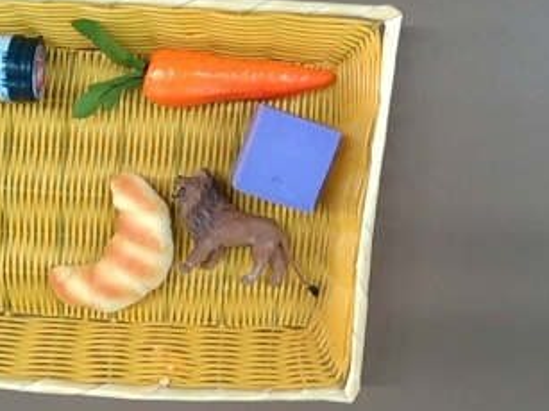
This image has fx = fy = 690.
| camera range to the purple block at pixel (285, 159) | 19.3 inches |
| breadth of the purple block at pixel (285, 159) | 2.4 inches |
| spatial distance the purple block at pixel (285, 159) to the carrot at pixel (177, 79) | 3.9 inches |
